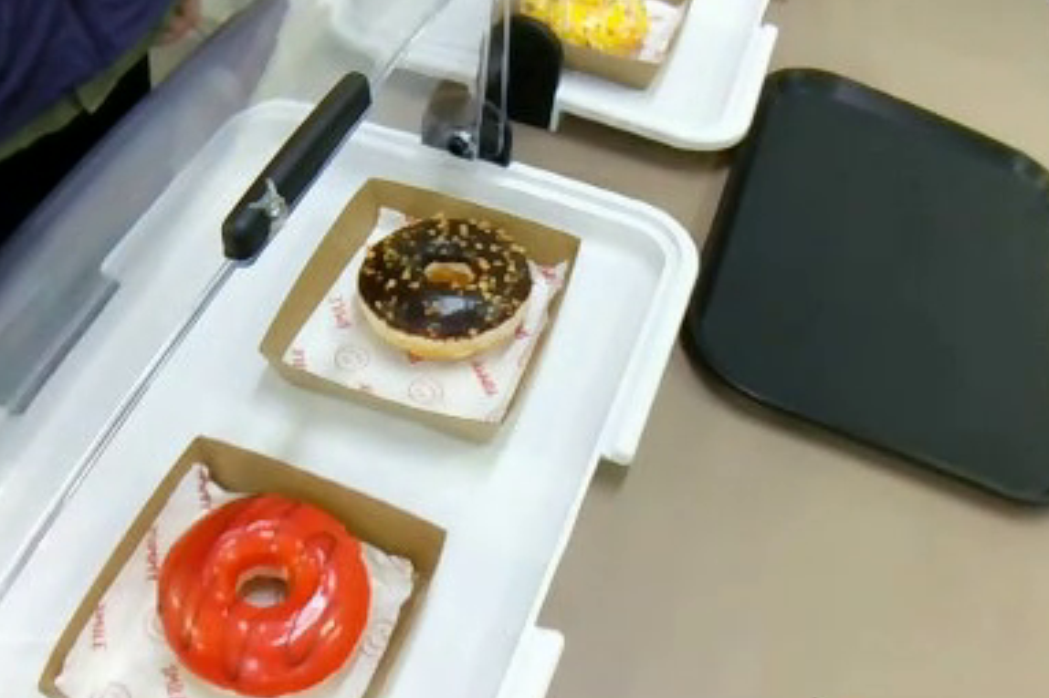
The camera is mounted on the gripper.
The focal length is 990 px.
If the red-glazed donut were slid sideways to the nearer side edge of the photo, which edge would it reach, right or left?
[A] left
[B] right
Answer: [A]
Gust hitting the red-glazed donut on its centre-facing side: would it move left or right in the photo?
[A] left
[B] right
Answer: [A]
